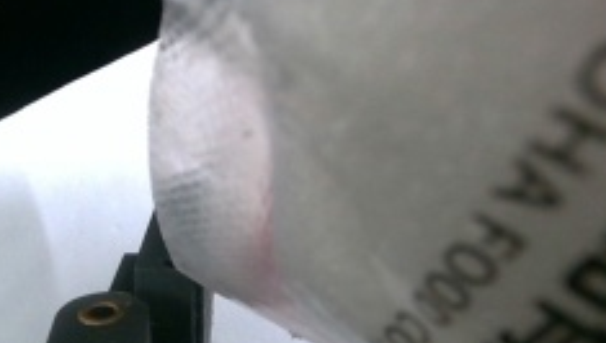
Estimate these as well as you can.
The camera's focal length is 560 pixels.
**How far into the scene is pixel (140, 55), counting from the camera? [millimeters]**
383

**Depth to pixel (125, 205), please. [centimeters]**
29.6

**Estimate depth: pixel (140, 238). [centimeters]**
27.9

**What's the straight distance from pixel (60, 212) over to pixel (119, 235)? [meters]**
0.046

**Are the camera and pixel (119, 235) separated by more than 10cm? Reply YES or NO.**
YES.

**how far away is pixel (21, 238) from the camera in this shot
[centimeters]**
29.3

